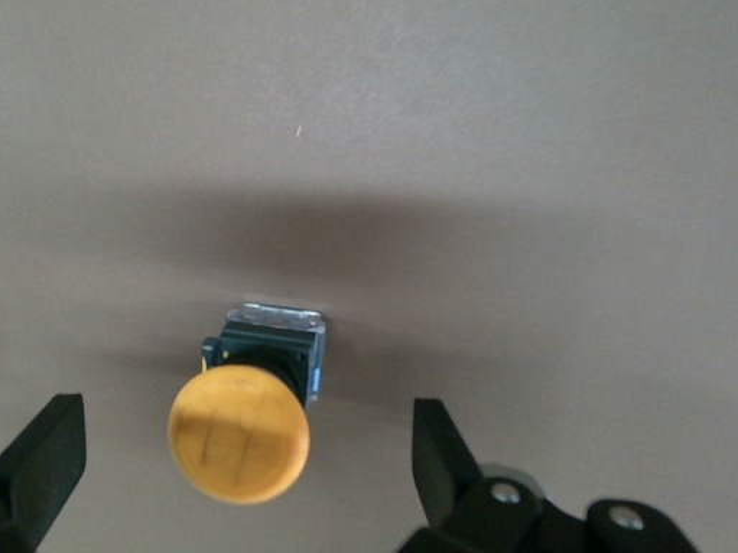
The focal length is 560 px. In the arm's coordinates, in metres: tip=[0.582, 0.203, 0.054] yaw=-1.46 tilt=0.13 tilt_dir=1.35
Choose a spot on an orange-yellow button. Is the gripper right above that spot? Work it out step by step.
Orange-yellow button: at (237, 433)
Going straight down, the gripper lands at: (254, 412)
Error right in the image ≈ -0.001 m
Error up in the image ≈ 0.003 m
Image right, in the arm's axes = (cos(yaw), sin(yaw)) = (cos(-1.46), sin(-1.46)) = (0.111, -0.994)
Image up, in the arm's axes = (-sin(yaw), cos(yaw)) = (0.994, 0.111)
Move = error right × image right + error up × image up = -0.001 × (0.111, -0.994) + 0.003 × (0.994, 0.111) = (0.003, 0.001) m
Target = tip + move = (0.582, 0.203) + (0.003, 0.001) = (0.585, 0.204) m
Length of the move = √(0.003² + 0.001²) = 0.003 m
Lined up (within 0.02 m)? 0.003 < 0.02, so yes
